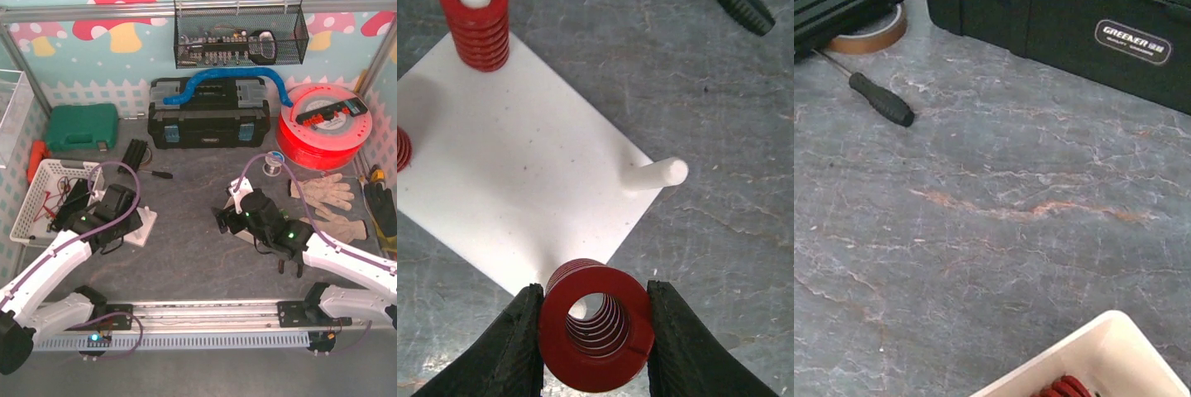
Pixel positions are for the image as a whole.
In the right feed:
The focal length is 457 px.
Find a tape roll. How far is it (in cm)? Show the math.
Location: (881, 36)
Edges: (839, 53), (906, 18)
Span in the image = √((906 - 839)² + (53 - 18)²) = 76 px
Real span ≈ 7.2 cm
Distance = focal length · real span / span in the image = 457 · 7.2 / 76 = 43.3 cm
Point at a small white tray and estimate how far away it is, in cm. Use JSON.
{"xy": [1139, 361], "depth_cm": 21.1}
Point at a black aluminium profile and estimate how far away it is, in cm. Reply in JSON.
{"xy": [828, 9], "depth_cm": 41.1}
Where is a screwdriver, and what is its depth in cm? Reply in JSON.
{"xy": [876, 95], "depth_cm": 38.0}
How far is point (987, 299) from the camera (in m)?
0.29
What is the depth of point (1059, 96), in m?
0.39
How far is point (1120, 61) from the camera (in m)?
0.37
